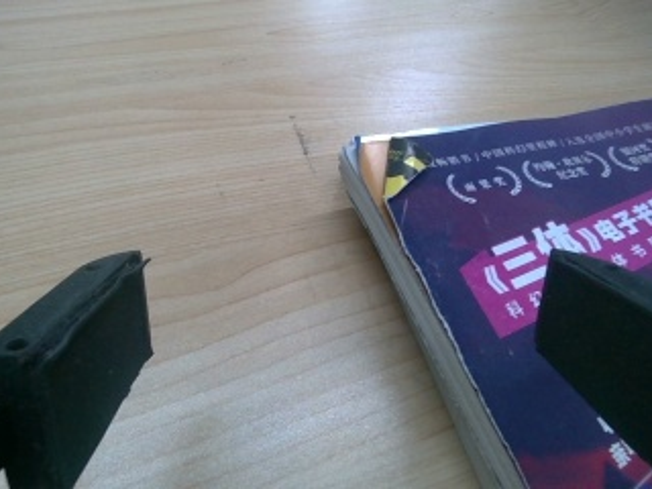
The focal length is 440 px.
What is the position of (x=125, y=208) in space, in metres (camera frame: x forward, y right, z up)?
(0.176, -0.083, 0.015)

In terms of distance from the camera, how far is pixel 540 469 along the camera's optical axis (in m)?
0.108

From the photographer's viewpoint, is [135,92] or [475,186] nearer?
[475,186]

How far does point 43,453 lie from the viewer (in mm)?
59

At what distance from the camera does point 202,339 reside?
148 millimetres

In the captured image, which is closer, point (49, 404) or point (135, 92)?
point (49, 404)

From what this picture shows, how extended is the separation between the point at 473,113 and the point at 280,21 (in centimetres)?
13.3

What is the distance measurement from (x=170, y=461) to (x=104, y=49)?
0.223m

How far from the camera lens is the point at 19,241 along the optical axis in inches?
6.37

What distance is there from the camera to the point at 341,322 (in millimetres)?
157

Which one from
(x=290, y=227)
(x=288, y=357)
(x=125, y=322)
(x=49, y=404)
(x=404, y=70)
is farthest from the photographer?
(x=404, y=70)

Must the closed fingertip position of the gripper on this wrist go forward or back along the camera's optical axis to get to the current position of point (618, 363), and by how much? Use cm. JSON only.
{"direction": "back", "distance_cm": 4.3}

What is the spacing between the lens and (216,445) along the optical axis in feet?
0.423

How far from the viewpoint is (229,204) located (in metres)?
0.183

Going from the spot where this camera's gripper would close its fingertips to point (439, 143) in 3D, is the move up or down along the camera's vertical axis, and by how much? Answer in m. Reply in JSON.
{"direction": "up", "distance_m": 0.046}

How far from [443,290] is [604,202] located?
8.3 cm

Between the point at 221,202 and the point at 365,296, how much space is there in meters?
0.072

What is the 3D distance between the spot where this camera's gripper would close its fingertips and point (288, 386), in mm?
49

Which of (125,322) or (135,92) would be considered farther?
(135,92)

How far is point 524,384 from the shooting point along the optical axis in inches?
4.72

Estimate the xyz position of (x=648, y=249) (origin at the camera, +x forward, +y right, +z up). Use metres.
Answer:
(0.159, 0.110, -0.002)

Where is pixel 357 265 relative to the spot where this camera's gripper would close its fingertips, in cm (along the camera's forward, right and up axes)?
(5.8, 1.1, -0.1)

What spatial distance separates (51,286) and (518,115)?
0.772 feet

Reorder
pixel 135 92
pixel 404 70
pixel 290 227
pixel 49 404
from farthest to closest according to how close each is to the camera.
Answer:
pixel 404 70 → pixel 135 92 → pixel 290 227 → pixel 49 404

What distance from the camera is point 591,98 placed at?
0.846ft

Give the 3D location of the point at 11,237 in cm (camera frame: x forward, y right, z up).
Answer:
(16.2, -12.2, 0.3)

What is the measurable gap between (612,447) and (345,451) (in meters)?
0.069
